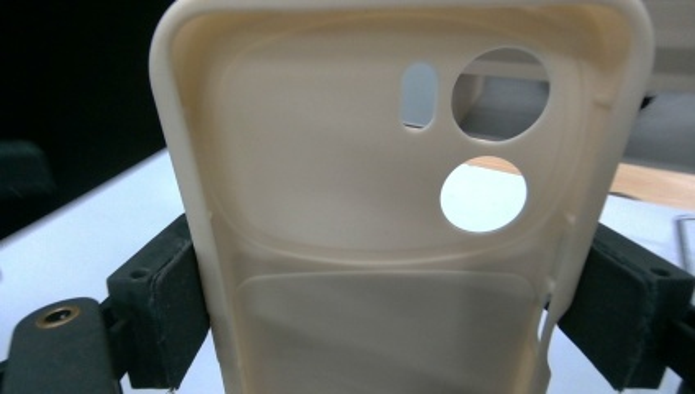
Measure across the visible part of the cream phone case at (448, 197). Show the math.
Physical span ≈ 7.8 cm
Edge pixels: (182, 197), (605, 197)
Span in pixels = 605 − 182 = 423 px
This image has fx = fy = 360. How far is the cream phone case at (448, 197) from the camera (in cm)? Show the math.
Distance from the camera = focal length × physical span ÷ span in pixels = 360 × 7.8 ÷ 423 = 6.6 cm
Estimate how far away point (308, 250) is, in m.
0.077
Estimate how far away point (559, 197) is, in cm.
7.0
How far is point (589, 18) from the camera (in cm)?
5.5
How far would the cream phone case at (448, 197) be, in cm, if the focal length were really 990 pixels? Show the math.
Distance from the camera = focal length × physical span ÷ span in pixels = 990 × 7.8 ÷ 423 = 18.3 cm
